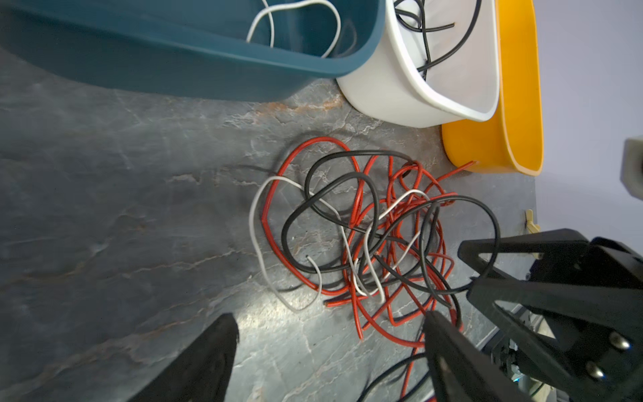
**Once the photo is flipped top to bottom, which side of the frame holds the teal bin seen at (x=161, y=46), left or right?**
Left.

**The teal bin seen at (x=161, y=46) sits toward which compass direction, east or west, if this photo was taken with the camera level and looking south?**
East.

